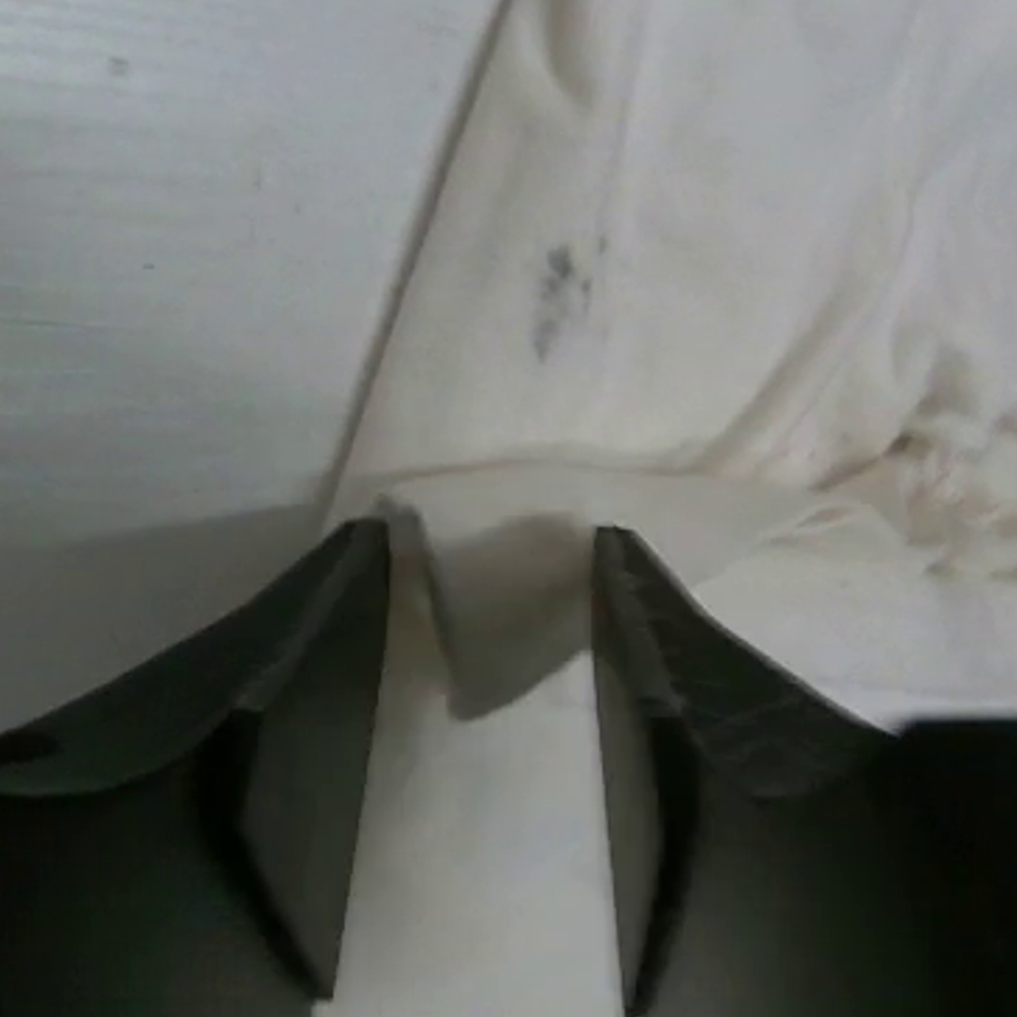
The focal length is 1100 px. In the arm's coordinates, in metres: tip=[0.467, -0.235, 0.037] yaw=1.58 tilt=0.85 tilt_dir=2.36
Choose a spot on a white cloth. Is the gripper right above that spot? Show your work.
White cloth: at (886, 43)
Spot straight below the gripper: (460, 534)
Error right in the image ≈ 0.091 m
Error up in the image ≈ 0.066 m
Image right, in the arm's axes = (cos(yaw), sin(yaw)) = (cos(1.58), sin(1.58)) = (-0.009, 1.000)
Image up, in the arm's axes = (-sin(yaw), cos(yaw)) = (-1.000, -0.009)
Move = error right × image right + error up × image up = 0.091 × (-0.009, 1.000) + 0.066 × (-1.000, -0.009) = (-0.067, 0.090) m
Goal = tip + move = (0.467, -0.235) + (-0.067, 0.090) = (0.400, -0.145) m
Distance to move = √((-0.067)² + 0.090²) = 0.112 m
Lined up (within 0.02 m)? 0.112 ≥ 0.02, so no
